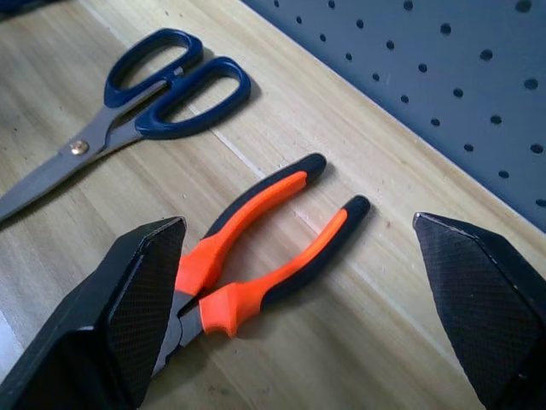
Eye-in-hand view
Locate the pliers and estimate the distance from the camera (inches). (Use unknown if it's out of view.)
(x=235, y=230), 6.3 in
